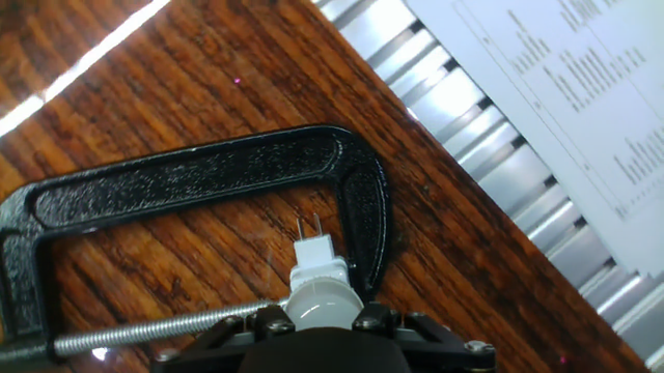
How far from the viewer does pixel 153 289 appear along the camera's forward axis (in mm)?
356

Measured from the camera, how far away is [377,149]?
14.08 inches

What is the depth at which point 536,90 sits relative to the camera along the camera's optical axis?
14.11 inches

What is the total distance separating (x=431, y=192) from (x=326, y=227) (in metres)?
0.085

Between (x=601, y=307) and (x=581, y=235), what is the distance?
5.7 cm

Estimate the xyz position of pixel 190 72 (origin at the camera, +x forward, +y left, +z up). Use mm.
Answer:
(355, 110, 83)

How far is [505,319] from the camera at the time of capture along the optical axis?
1.180ft

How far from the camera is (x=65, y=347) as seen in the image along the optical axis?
334 mm

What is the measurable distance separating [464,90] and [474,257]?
0.420 ft

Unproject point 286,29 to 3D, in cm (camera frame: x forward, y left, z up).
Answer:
(35.6, 3.7, 11.6)

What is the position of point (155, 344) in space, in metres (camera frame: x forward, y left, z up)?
(0.357, 0.136, -0.123)

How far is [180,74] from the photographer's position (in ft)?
1.166

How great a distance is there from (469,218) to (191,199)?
8.24 inches

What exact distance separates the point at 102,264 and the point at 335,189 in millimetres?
186

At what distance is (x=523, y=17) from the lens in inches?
14.04

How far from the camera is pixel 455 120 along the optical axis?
1.179ft

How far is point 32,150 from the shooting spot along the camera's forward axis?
35.4 centimetres

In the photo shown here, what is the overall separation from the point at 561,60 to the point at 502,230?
0.137m
